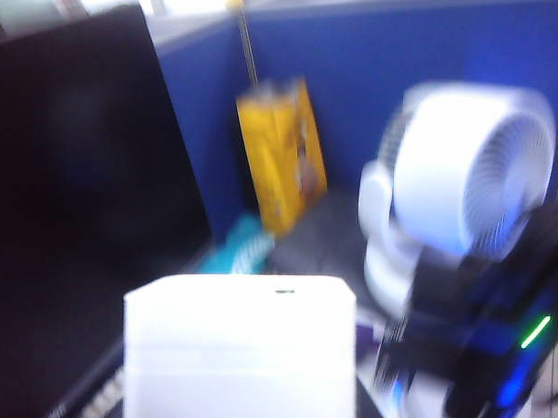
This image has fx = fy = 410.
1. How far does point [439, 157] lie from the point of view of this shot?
Roughly 47.7 centimetres.
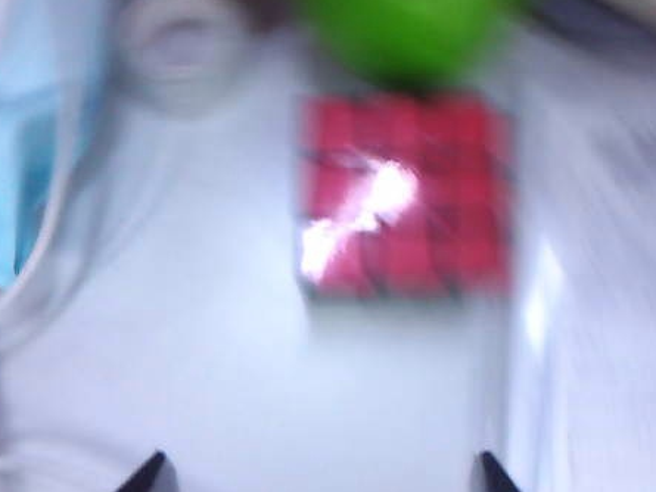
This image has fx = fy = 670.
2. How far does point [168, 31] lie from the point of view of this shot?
Roughly 24.6 centimetres.
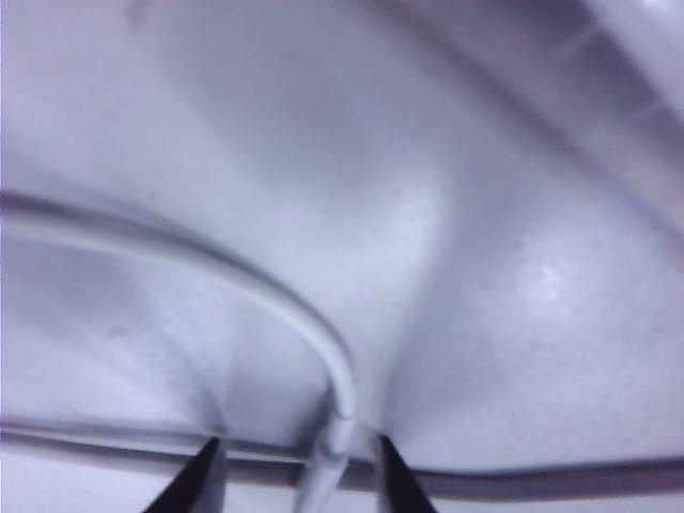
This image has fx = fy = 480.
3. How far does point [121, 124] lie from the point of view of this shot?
Roughly 6.3 centimetres.
